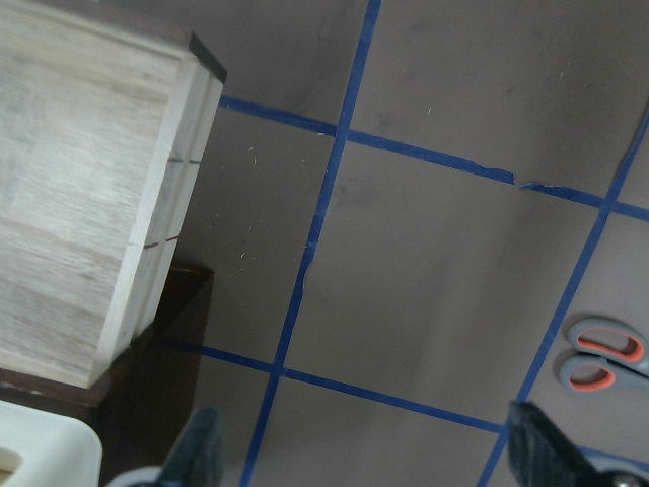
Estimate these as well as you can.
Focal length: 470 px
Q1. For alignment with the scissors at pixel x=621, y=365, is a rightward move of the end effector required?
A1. yes

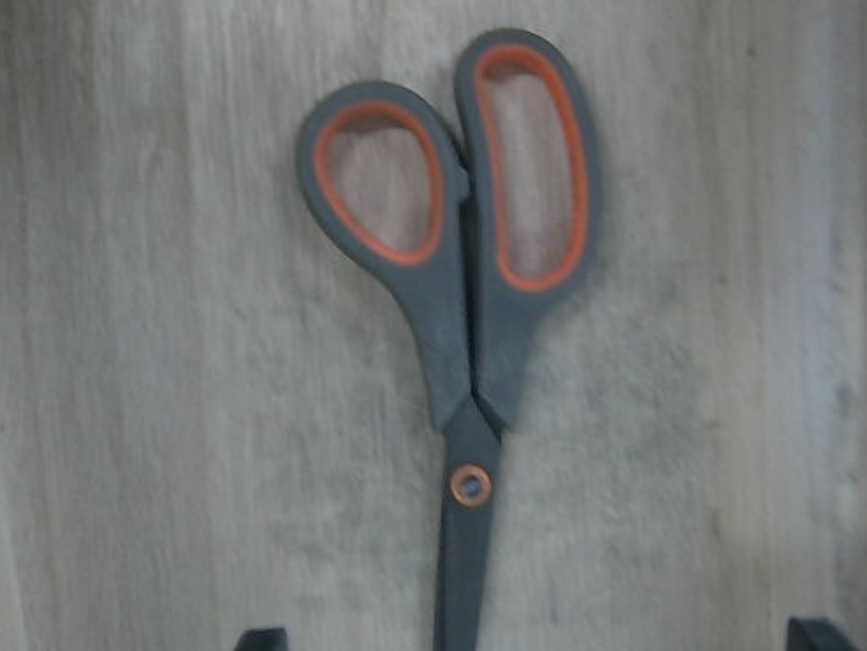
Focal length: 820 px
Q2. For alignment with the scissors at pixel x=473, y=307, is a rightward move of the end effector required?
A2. no

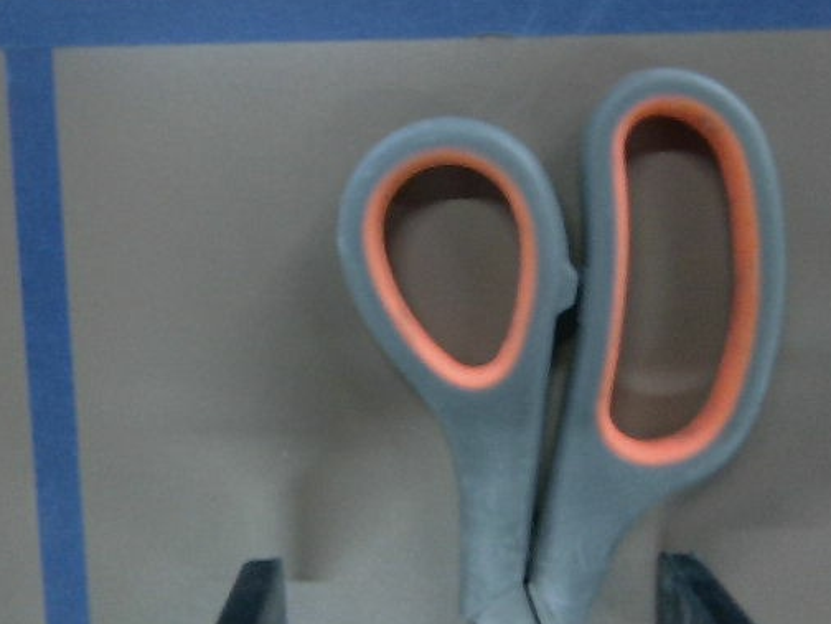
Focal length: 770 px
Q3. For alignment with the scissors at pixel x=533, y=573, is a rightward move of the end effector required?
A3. yes

